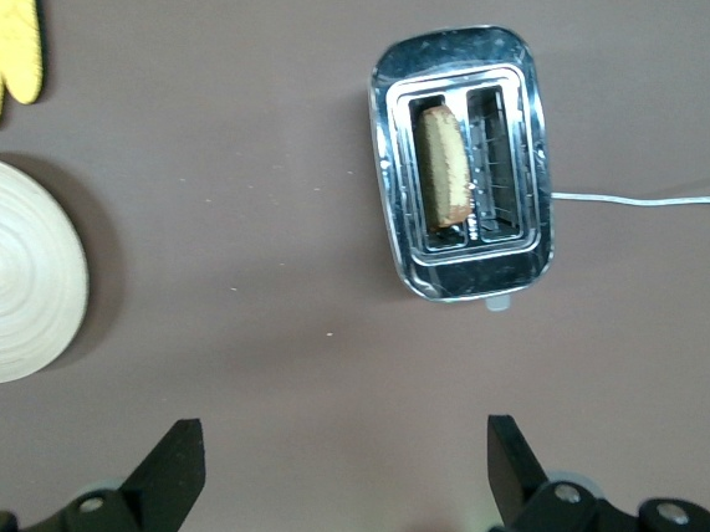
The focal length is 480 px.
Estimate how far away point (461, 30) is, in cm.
42.3
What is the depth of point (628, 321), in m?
0.640
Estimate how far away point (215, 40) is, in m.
0.594
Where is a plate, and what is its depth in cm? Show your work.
Location: (21, 275)
Edges: (33, 179), (33, 372)
Apparent size = 372 - 179 = 193 px
Real size ≈ 25.7 cm
Distance from the camera = focal length * real size / apparent size = 480 * 25.7 / 193 = 63.9 cm
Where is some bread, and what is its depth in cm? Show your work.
Location: (445, 167)
Edges: (435, 107), (452, 225)
Apparent size = sqrt((452 - 435)^2 + (225 - 107)^2) = 119 px
Real size ≈ 10.3 cm
Distance from the camera = focal length * real size / apparent size = 480 * 10.3 / 119 = 41.5 cm
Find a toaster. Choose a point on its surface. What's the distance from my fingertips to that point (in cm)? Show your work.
Where the fingertips would meet: at (347, 425), depth ≈ 16.4 cm
Toaster: at (525, 198), depth ≈ 44.8 cm
Ahead = object depth - fingertip depth = 44.8 - 16.4 = 28.4 cm
Right of the fingertips ≈ 14.7 cm
Down from the fingertips ≈ -10.9 cm
Total distance = sqrt(ahead^2 + right^2 + down^2) = sqrt(28.4^2 + 14.7^2 + (-10.9)^2) = 33.8 cm
